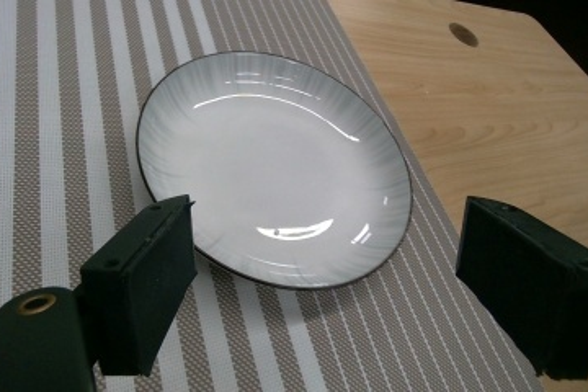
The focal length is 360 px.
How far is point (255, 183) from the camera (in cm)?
23.9
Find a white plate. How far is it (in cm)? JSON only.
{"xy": [263, 141], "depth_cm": 25.9}
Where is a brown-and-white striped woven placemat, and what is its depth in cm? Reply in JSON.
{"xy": [397, 332], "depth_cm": 22.0}
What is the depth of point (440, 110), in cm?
36.8
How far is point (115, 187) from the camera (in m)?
0.203
